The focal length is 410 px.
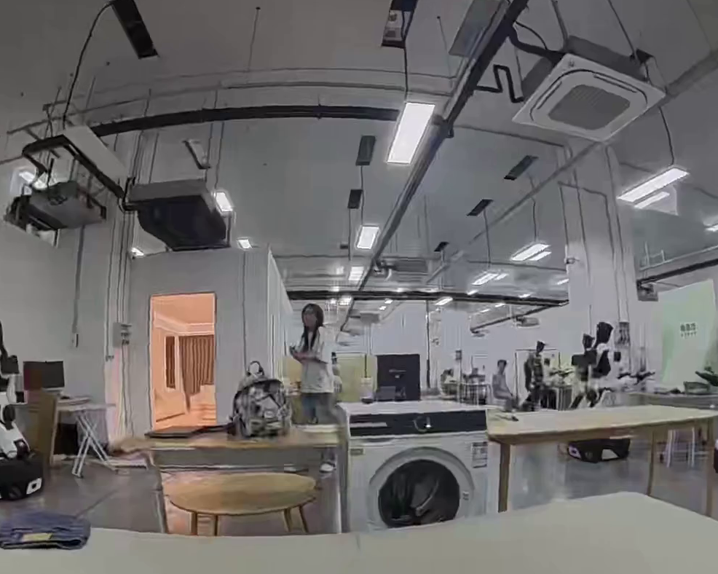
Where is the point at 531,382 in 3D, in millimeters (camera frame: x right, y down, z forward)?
(3063, 1585, 6774)

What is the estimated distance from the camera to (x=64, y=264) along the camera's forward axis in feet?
18.152

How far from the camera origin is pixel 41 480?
105.17 inches

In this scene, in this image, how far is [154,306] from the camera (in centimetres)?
643.4

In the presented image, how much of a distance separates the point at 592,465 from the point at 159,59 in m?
7.584

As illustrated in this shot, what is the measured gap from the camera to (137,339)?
616.4 cm

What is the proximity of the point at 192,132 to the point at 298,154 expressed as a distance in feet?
6.771

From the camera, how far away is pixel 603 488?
297.5cm

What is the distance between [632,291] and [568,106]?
466.5 centimetres

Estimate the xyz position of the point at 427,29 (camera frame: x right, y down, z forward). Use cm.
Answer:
(82.6, -343.9, 486.2)

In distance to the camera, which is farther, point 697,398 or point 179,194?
point 179,194

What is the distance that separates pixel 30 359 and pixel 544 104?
6.585 meters

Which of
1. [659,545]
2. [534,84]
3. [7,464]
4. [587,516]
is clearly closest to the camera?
[659,545]

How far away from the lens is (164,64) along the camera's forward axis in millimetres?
5138

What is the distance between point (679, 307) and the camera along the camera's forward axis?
14.680 feet

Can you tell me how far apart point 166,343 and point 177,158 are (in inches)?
143.86

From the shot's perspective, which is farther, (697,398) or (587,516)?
(697,398)

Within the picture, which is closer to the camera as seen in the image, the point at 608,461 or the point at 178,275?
the point at 608,461

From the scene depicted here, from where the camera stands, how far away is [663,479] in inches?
112.11

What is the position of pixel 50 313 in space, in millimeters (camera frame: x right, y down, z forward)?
(-4507, 105, 5068)

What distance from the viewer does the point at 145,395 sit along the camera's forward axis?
597.8cm

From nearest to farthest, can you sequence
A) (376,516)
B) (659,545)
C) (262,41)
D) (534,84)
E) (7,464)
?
(659,545)
(376,516)
(7,464)
(534,84)
(262,41)

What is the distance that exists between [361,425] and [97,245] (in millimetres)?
5942
